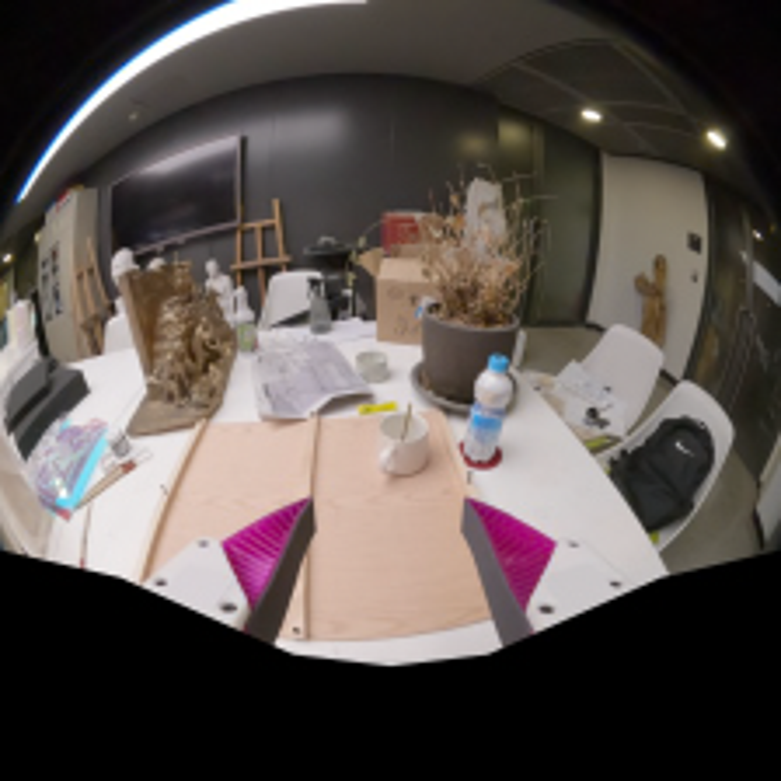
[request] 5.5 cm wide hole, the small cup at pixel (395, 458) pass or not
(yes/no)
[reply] No.
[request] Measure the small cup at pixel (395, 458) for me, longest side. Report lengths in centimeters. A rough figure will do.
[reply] The longest side of the small cup at pixel (395, 458) is approximately 11 cm.
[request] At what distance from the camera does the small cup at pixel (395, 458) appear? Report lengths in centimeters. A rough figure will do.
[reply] The small cup at pixel (395, 458) appears at a camera distance of 50 cm.
